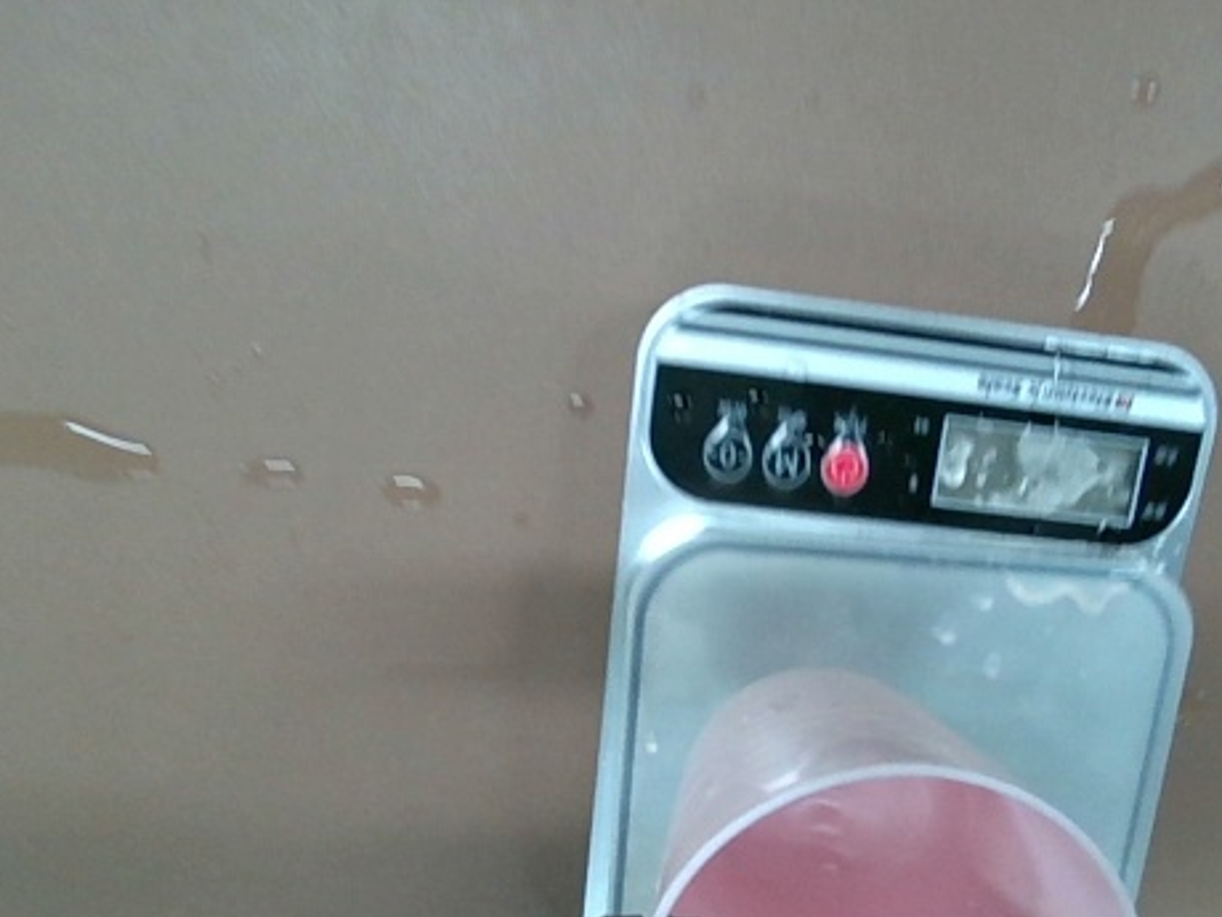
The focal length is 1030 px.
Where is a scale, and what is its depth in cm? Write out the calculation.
Location: (936, 503)
Opposite edges: (615, 605), (1186, 658)
Apparent span = sqrt((1186 - 615)^2 + (658 - 605)^2) = 573 px
Real span: about 14.9 cm
Depth = focal length * real span / apparent span = 1030 * 14.9 / 573 = 26.8 cm
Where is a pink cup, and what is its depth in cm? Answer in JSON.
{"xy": [901, 907], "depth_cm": 22.1}
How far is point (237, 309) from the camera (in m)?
0.249
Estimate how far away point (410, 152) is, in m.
0.244
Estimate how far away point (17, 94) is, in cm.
23.1
